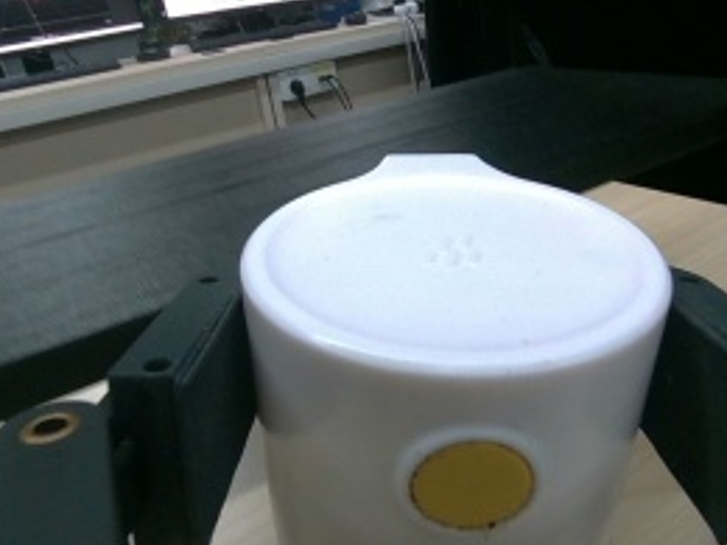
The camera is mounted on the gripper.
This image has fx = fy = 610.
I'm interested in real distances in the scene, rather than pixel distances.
The distance of the spot at pixel (311, 12) from the spot at pixel (557, 238) is about 2005 mm.
A string stretched from the spot at pixel (566, 395) to the spot at pixel (543, 398) would measure 3 mm.
From where the picture was taken, the spot at pixel (423, 46) is about 1521 mm away.
By my estimate, the spot at pixel (557, 238) is 85 mm from the camera.
Going straight from the spot at pixel (423, 46) to the spot at pixel (610, 392) covers 1572 mm.
